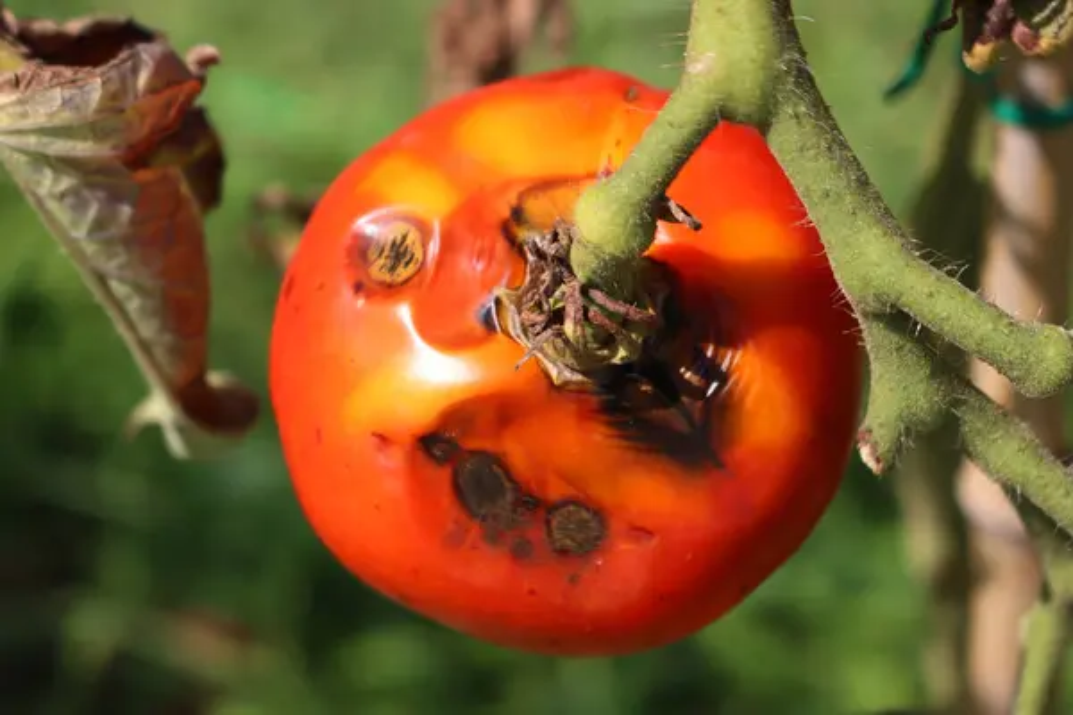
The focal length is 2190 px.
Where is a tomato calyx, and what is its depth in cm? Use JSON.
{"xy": [583, 310], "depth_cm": 25.5}
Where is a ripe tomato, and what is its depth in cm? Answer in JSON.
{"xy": [523, 444], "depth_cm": 27.1}
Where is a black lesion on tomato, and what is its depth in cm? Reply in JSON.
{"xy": [666, 395], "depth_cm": 27.0}
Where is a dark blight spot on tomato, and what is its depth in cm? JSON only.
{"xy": [487, 490], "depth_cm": 27.5}
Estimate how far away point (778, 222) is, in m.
0.277
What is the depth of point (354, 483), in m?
0.279
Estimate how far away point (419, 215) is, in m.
0.282
